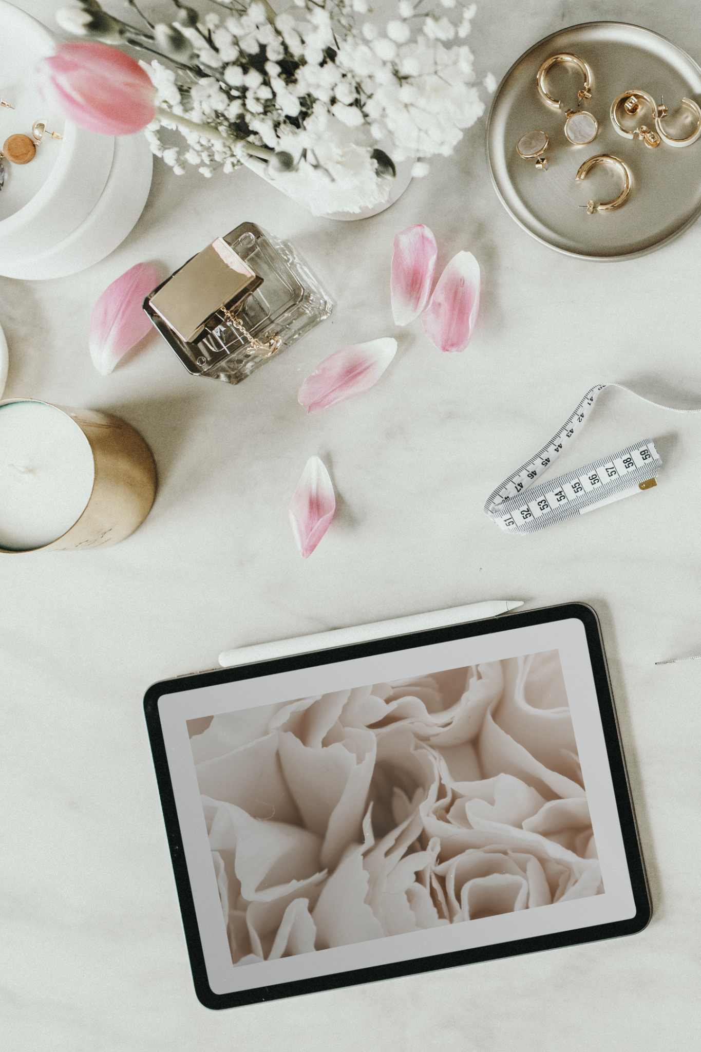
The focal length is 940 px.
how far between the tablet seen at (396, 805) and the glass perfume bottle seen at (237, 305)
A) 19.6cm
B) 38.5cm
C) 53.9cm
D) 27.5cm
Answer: D
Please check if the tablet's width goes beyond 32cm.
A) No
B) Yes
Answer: A
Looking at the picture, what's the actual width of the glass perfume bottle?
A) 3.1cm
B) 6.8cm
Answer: B
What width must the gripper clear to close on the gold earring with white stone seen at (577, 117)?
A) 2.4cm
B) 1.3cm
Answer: A
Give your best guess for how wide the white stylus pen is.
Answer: 0.8cm
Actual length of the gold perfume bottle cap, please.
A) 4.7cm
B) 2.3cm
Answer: A
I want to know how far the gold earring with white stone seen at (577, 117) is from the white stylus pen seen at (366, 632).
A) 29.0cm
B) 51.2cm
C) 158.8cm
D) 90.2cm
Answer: A
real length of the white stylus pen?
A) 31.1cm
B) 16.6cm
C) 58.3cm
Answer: B
